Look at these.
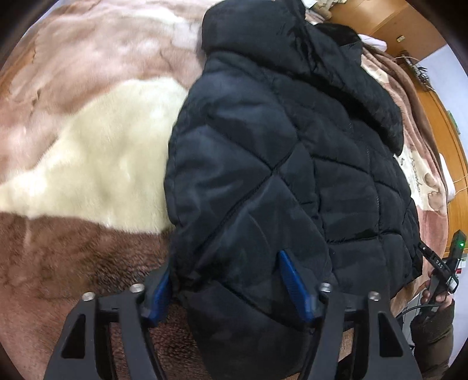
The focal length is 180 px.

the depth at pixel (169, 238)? 13.1 cm
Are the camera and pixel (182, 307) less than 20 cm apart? yes
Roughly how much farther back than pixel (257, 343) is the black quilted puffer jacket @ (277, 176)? 3.5 cm
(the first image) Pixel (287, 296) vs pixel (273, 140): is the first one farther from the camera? no
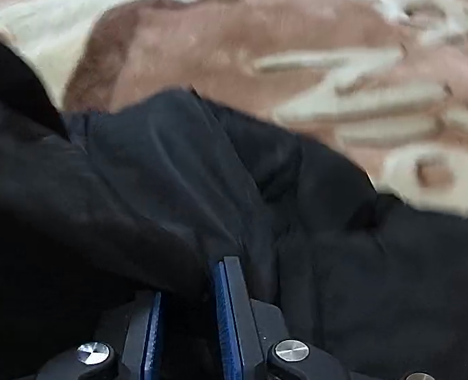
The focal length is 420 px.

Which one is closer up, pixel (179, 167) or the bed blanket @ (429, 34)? pixel (179, 167)
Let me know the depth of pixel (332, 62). 35.5 cm
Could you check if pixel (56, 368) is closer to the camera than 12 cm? yes
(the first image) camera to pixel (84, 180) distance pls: 11.2 cm
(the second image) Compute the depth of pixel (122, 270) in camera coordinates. 10.0 cm
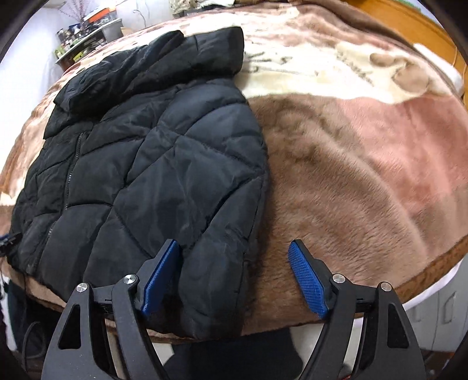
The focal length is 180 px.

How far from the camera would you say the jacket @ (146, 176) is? 14.4 cm
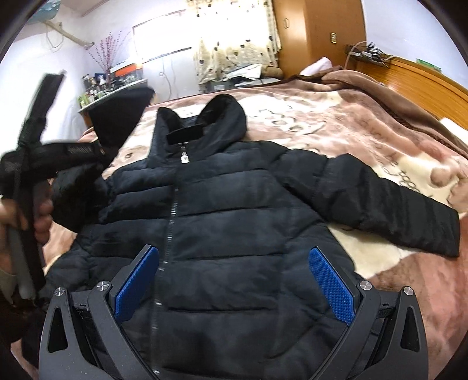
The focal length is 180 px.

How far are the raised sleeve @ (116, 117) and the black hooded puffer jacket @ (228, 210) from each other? 21.7 cm
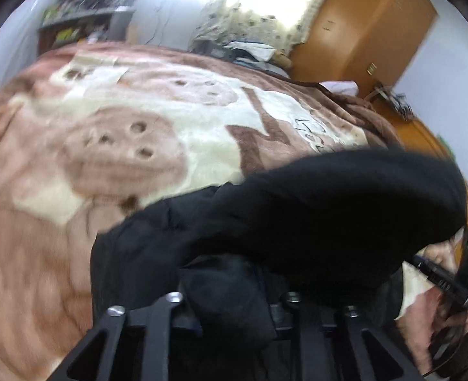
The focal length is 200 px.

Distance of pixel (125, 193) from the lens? 25.5 cm
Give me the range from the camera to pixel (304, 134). 62.9 cm
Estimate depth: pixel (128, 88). 44.1 cm
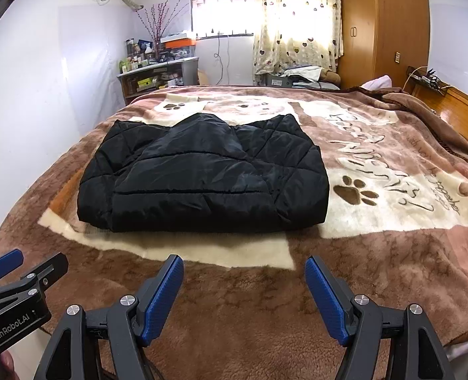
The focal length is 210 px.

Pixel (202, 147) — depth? 32.8 cm
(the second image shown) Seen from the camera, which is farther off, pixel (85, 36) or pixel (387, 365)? pixel (85, 36)
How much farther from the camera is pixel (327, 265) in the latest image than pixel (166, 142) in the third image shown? 11.1 cm
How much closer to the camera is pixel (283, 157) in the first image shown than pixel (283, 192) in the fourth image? 16.4 cm
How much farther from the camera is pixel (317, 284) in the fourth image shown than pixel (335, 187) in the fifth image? 10.2 cm
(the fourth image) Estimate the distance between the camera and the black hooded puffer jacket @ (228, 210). 28.6 cm
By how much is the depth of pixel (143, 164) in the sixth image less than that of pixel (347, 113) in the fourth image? 23.9 cm
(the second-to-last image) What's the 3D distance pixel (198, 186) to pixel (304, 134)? 46.9 cm
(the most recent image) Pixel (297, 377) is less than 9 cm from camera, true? no
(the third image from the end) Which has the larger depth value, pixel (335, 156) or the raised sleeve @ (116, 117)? pixel (335, 156)
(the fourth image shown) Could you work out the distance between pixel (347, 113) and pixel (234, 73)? 136.1 cm
